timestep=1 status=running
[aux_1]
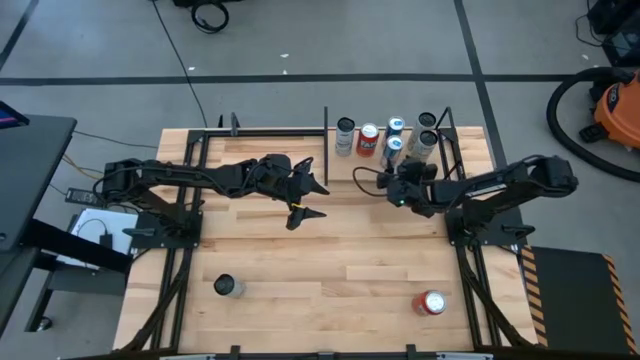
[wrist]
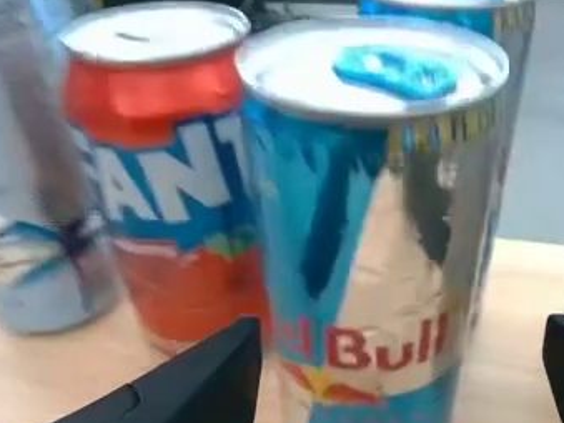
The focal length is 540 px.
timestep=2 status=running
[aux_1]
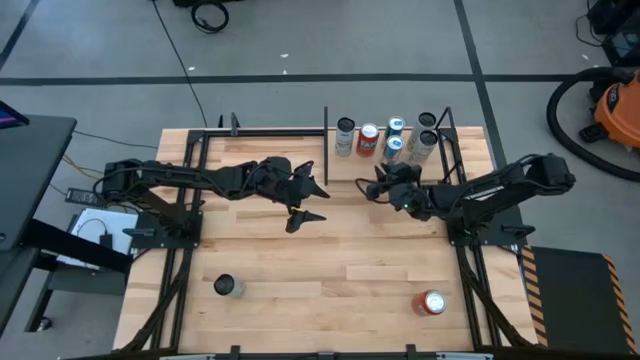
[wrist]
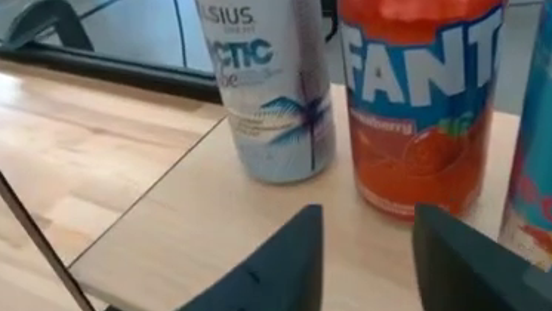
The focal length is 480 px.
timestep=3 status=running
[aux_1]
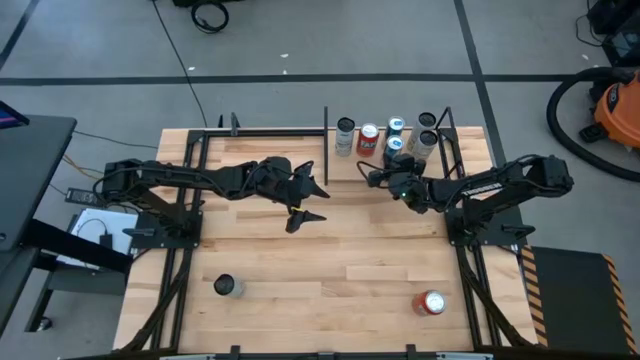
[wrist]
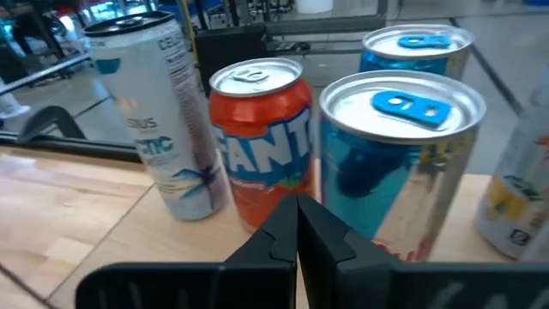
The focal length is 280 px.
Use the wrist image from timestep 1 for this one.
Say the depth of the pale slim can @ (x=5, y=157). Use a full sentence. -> The pale slim can @ (x=5, y=157) has a depth from the camera of 20.0 centimeters.
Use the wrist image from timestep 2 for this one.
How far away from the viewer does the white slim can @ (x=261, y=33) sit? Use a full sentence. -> The white slim can @ (x=261, y=33) sits 20.8 centimeters from the camera.
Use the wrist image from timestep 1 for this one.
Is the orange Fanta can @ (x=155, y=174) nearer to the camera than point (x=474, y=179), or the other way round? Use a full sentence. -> Checking point (x=474, y=179) against the orange Fanta can @ (x=155, y=174), the one with less depth is point (x=474, y=179).
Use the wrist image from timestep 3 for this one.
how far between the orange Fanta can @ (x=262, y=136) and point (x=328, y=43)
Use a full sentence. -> Measured in 3D, the distance from the orange Fanta can @ (x=262, y=136) to point (x=328, y=43) is 297.6 centimeters.
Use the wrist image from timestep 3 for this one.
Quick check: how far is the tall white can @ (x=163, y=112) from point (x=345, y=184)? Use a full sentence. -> The straight-line distance between the tall white can @ (x=163, y=112) and point (x=345, y=184) is 13.0 centimeters.
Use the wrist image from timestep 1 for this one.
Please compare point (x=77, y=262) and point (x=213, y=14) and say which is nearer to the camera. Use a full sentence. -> Out of point (x=77, y=262) and point (x=213, y=14), closest to the camera is point (x=213, y=14).
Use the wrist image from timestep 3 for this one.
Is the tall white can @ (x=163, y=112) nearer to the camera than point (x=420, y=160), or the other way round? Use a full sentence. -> Of the two, point (x=420, y=160) and the tall white can @ (x=163, y=112), the one nearest the camera is point (x=420, y=160).
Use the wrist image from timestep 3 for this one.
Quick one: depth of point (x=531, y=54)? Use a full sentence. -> Point (x=531, y=54) appears at a camera distance of 269.7 centimeters.
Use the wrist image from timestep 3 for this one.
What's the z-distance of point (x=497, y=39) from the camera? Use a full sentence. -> Looking through the camera, point (x=497, y=39) is about 310.9 centimeters away.
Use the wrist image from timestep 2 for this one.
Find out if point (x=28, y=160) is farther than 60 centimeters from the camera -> nope
